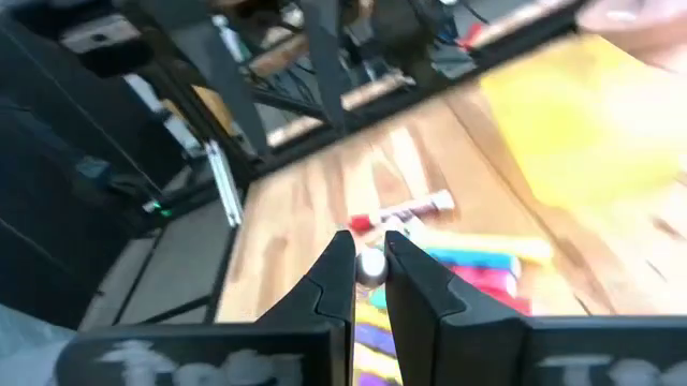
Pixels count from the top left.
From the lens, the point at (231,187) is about 61.1 cm away.
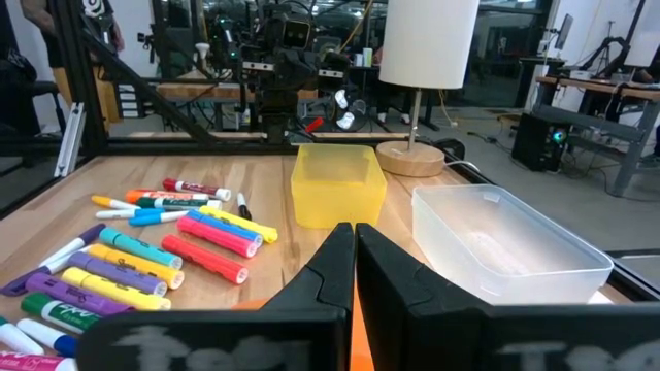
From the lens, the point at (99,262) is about 34.6 cm away.
